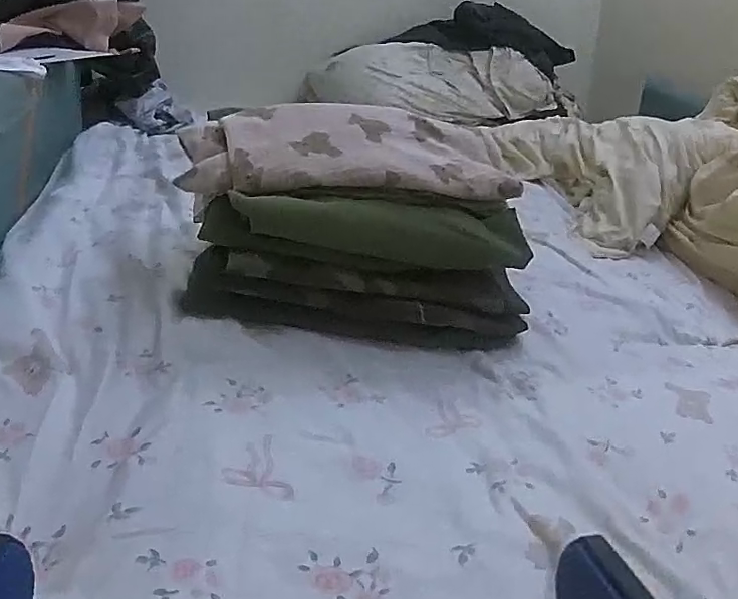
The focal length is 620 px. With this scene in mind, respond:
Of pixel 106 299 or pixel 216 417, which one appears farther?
pixel 106 299

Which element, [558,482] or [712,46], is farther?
[712,46]

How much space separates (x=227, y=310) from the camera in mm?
558

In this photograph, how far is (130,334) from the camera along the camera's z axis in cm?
51.4

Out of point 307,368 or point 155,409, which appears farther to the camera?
point 307,368

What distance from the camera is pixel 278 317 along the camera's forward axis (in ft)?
1.843

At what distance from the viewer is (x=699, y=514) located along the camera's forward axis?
404 millimetres

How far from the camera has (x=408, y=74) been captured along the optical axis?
147.1cm

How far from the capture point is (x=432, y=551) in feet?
1.203

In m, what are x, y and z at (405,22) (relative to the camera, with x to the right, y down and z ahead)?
(0.115, -0.760, 1.578)

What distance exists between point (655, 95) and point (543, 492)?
1.374m

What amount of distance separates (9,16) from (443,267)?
871 mm

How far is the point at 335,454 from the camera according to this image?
0.441 meters

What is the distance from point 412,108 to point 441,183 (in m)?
0.909

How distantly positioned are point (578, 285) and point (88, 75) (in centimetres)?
106.3

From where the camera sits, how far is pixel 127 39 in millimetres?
1172

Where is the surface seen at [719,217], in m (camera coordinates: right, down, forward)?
(0.508, -0.129, 0.786)

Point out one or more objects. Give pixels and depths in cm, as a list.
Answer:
- bed (290, 522): 37.2 cm
